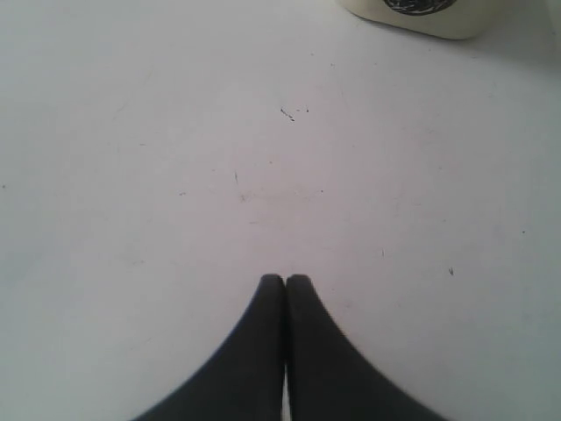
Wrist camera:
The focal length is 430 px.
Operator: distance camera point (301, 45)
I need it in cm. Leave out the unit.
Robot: 36.6
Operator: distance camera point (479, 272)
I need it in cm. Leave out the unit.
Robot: 25.6
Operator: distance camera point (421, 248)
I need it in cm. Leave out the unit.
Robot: 25.9
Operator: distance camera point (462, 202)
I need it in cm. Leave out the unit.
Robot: 28.8
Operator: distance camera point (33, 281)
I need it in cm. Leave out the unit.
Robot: 21.3
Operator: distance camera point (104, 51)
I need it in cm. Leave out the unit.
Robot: 32.2
